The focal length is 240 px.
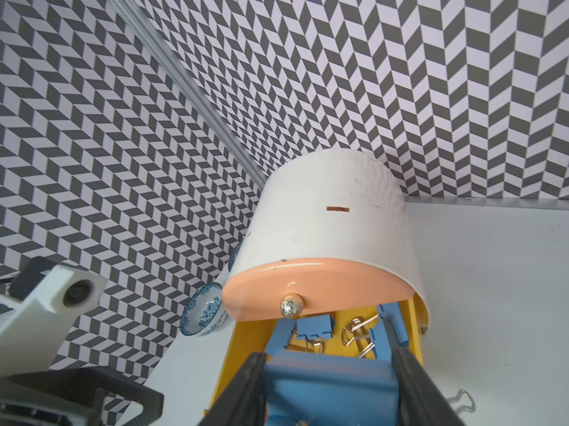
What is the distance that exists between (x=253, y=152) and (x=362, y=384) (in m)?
0.71

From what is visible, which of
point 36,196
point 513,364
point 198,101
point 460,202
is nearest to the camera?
point 513,364

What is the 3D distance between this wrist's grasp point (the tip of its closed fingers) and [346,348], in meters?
0.21

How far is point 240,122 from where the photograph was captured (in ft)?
2.18

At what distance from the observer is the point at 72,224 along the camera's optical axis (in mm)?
532

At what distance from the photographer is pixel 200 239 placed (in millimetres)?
705

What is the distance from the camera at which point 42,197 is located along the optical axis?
50.4 cm

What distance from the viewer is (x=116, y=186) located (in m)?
0.58

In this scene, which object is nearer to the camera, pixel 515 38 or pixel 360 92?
pixel 515 38

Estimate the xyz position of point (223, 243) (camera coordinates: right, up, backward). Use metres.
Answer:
(-0.182, -0.090, -0.752)

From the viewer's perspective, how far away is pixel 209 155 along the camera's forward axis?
2.323ft

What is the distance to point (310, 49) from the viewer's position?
0.41 meters

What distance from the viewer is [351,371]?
69mm

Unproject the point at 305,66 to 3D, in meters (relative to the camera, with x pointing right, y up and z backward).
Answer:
(0.041, 0.245, -0.434)

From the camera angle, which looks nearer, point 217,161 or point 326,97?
point 326,97

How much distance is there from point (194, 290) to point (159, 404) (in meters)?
0.54

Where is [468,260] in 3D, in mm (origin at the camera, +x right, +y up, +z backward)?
(292, -71, -345)

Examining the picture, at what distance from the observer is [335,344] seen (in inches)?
10.98

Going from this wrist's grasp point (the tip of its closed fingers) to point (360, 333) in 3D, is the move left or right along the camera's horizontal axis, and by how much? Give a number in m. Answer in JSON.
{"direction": "right", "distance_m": 0.074}

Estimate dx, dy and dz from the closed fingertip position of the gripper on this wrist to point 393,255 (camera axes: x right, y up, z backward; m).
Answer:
(0.080, 0.019, -0.108)

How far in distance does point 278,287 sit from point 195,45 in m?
0.55

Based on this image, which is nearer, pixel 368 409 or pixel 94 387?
pixel 368 409

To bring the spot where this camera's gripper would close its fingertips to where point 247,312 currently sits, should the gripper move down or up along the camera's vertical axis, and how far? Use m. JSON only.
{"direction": "down", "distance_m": 0.052}

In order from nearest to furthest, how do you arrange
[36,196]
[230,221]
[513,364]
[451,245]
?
[513,364], [451,245], [36,196], [230,221]

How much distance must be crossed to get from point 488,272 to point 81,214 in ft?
2.47

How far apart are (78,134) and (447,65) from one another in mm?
668

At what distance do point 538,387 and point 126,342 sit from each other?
762 millimetres
